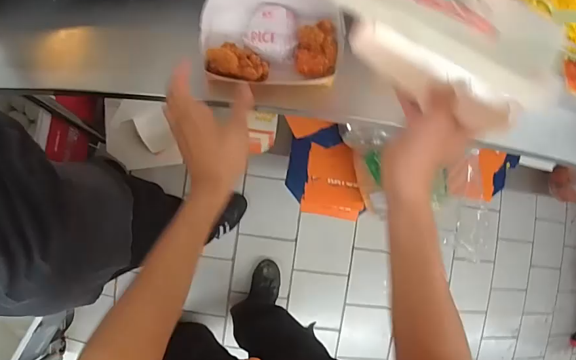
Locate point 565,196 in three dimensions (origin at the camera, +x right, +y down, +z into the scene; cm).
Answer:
(110.4, 5.3, 132.1)

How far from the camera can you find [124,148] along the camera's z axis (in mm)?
1017

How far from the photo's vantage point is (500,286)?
139.1 cm

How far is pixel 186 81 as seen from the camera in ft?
1.423

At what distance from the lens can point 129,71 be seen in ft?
2.108

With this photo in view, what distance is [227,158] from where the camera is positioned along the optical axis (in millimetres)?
400

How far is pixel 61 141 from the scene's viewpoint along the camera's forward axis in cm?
91.3

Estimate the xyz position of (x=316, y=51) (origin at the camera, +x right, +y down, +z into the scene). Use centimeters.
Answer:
(3.8, -16.7, 50.8)

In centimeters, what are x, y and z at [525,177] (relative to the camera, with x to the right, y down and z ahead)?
(93.3, -1.9, 138.0)

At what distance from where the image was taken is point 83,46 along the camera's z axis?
607mm

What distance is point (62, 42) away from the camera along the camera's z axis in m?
0.595

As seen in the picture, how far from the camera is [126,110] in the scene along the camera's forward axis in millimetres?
936
